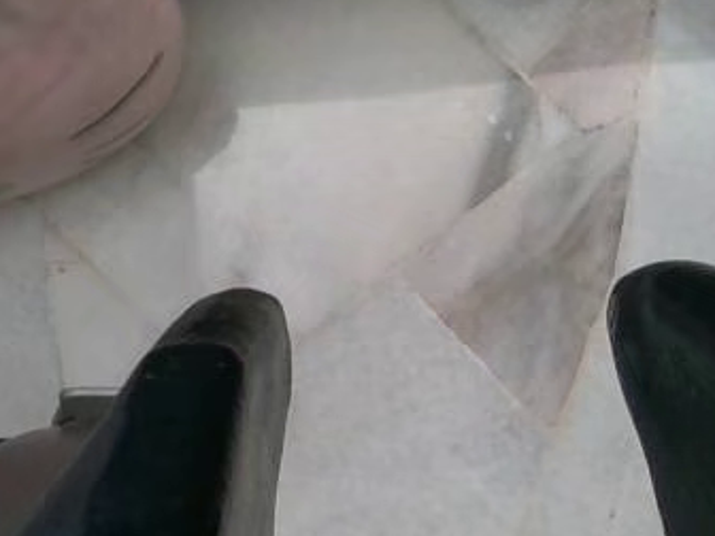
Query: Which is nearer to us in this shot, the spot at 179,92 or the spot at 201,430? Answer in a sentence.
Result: Of the two, the spot at 179,92 and the spot at 201,430, the one nearest the camera is the spot at 201,430.
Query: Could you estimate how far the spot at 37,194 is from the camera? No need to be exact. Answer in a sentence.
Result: Along the camera's viewing axis, the spot at 37,194 is 0.63 m out.
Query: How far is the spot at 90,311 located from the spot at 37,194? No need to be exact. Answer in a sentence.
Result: From the spot at 90,311 to the spot at 37,194 it is 0.10 m.
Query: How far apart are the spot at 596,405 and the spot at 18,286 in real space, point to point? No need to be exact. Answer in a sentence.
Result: The spot at 596,405 and the spot at 18,286 sit about 0.44 m from each other.
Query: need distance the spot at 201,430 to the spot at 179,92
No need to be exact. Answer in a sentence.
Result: The estimated distance from the spot at 179,92 to the spot at 201,430 is 0.60 m.
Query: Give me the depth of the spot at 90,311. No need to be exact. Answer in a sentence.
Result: The camera is separated from the spot at 90,311 by 0.63 m.
